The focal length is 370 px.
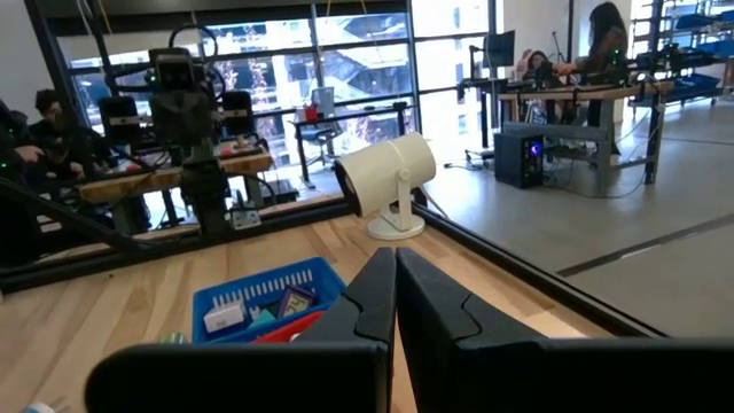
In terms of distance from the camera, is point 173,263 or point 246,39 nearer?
point 173,263

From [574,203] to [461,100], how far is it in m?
2.175

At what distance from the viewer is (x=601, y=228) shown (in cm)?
242.7

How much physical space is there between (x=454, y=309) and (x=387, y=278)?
1.9cm

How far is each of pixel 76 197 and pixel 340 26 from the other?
11.272 ft

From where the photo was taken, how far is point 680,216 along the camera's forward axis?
244.3 centimetres

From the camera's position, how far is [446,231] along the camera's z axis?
62.8 centimetres

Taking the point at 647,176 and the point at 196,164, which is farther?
the point at 647,176

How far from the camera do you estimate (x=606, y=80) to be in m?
2.996

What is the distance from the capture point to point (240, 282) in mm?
436

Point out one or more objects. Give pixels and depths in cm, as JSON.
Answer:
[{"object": "blue tray", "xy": [270, 299], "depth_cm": 44.8}, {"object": "big white cylinder", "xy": [384, 172], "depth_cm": 60.1}]

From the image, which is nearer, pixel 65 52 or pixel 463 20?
pixel 65 52

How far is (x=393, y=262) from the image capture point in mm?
93

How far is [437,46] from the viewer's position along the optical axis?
454.8 centimetres

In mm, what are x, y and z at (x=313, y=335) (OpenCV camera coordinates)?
(-8, 21, 60)

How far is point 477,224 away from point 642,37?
8.521ft

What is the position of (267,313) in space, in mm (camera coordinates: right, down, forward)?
(-106, 122, 411)

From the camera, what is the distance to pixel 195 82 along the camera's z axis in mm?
525
